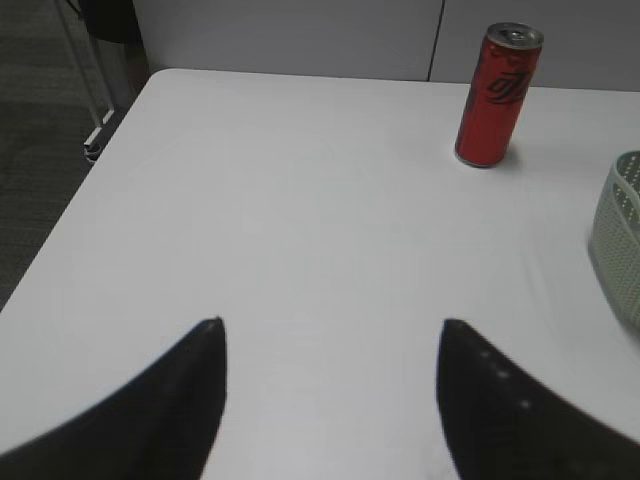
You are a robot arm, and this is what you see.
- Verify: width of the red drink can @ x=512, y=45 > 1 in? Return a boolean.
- True
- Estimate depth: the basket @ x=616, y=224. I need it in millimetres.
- 392 mm.
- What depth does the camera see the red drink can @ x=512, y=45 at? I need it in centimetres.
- 45.5 cm.
